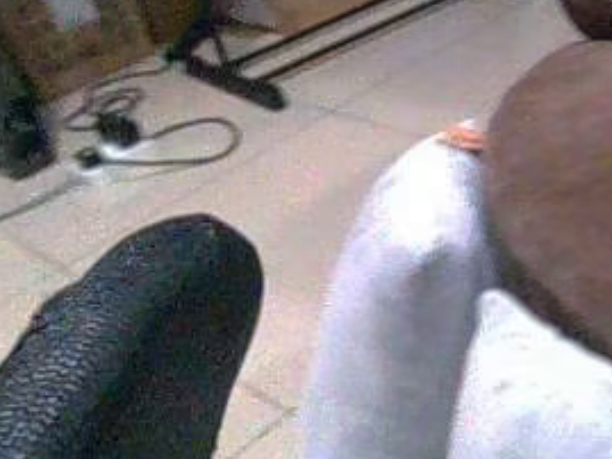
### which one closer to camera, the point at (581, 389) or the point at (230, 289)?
the point at (230, 289)

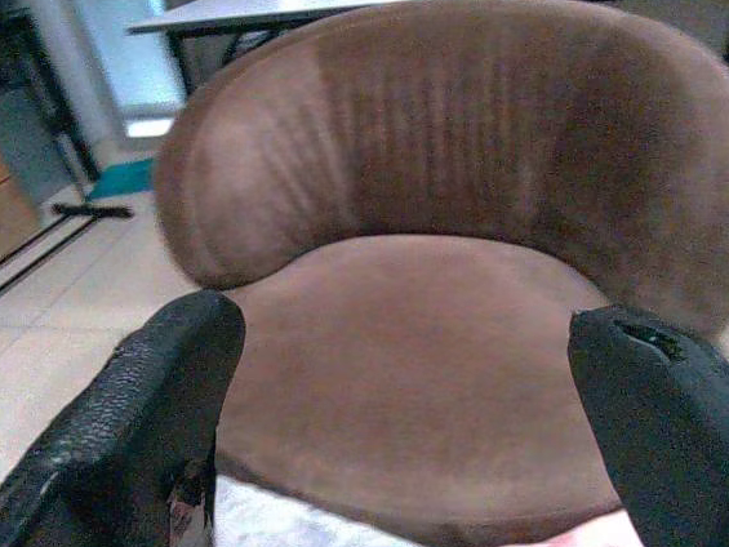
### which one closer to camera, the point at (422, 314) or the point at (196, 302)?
the point at (196, 302)

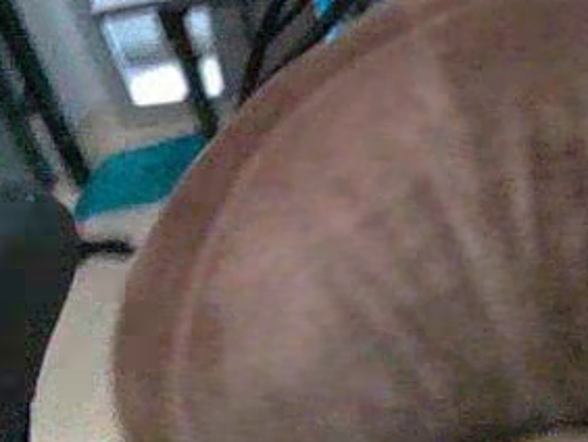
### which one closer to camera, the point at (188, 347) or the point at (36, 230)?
the point at (36, 230)

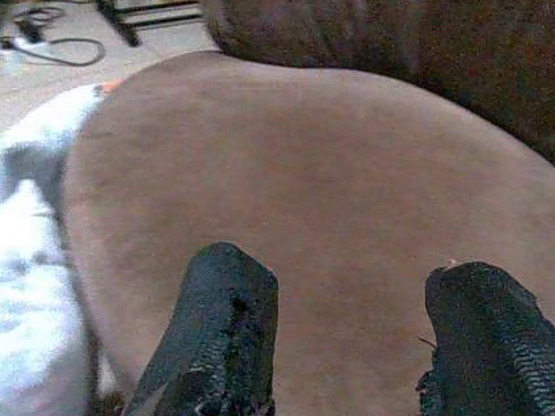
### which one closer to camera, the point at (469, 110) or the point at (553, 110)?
the point at (553, 110)

